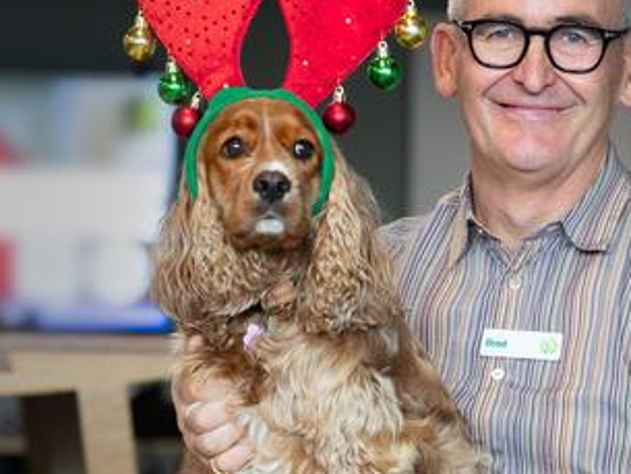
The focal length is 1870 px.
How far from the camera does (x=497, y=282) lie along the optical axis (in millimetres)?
2043

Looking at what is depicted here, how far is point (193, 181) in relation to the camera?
1798mm

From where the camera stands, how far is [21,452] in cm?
709

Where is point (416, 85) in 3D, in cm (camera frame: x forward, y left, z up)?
(861, -46, 69)

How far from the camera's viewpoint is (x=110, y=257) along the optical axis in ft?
27.0

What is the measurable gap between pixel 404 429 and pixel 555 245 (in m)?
0.38

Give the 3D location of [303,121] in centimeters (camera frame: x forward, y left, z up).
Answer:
(174, 1, 11)

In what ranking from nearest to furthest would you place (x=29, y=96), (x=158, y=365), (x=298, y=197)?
1. (x=298, y=197)
2. (x=158, y=365)
3. (x=29, y=96)

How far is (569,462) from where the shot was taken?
1.92 m

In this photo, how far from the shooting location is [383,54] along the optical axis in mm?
1880

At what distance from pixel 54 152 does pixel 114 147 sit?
0.27m

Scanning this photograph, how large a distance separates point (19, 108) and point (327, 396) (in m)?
6.81

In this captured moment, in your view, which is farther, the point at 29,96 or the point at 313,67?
the point at 29,96

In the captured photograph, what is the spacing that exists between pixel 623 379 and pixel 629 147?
6.50m

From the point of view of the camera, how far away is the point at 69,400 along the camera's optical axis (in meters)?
4.83

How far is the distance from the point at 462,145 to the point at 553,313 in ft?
21.8

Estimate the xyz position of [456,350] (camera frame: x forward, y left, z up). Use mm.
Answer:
(2027, -152, -123)

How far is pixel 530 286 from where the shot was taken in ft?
6.58

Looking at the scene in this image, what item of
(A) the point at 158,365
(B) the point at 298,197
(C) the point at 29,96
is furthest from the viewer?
(C) the point at 29,96

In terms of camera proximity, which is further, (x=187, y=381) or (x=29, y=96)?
(x=29, y=96)

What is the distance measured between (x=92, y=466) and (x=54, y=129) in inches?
177

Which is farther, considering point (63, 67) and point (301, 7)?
point (63, 67)

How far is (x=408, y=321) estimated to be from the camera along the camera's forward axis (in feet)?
6.64
